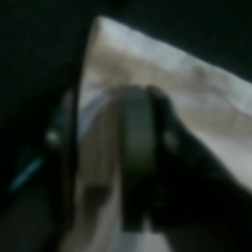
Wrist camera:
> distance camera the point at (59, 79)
about 0.116 m
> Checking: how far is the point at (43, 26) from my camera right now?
about 0.116 m
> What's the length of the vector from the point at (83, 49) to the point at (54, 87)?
about 0.016 m
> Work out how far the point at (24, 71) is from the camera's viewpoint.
about 0.114 m
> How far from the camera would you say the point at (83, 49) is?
about 0.117 m
